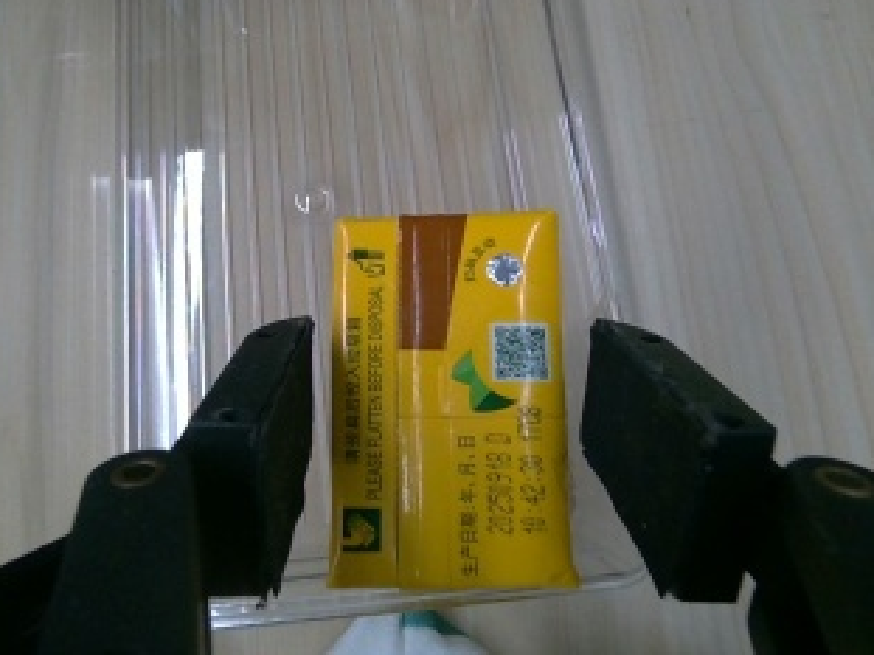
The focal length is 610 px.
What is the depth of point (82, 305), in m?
0.228
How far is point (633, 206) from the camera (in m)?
0.227
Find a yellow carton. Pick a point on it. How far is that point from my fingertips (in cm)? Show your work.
Where the fingertips would meet: at (438, 353), depth ≈ 11.2 cm
Yellow carton: at (451, 479), depth ≈ 9.8 cm
Forward = object depth − fingertip depth = 9.8 − 11.2 = -1.4 cm
Right of the fingertips ≈ 0.1 cm
Down from the fingertips ≈ 1.9 cm
Total distance = √(forward² + right² + down²) = √((-1.4)² + 0.1² + 1.9²) = 2.4 cm
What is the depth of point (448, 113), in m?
0.239
